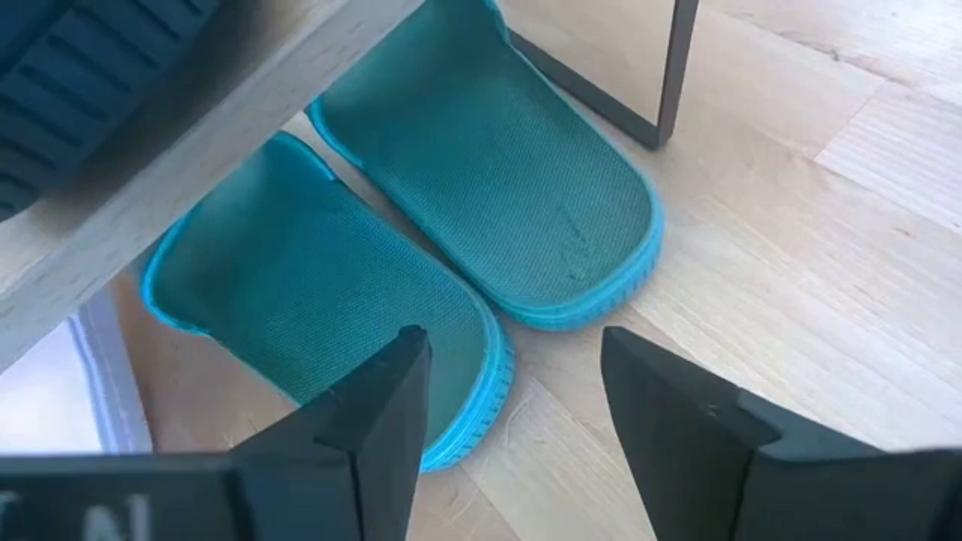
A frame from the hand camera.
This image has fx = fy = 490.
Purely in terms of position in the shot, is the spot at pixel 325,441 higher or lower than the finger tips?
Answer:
lower
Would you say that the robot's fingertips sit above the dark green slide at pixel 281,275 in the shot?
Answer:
no
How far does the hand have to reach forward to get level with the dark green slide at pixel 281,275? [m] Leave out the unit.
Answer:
0.114
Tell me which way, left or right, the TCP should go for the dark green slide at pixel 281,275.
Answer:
left
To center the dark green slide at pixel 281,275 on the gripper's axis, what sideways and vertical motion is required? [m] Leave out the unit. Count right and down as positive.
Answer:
[-0.104, 0.025]
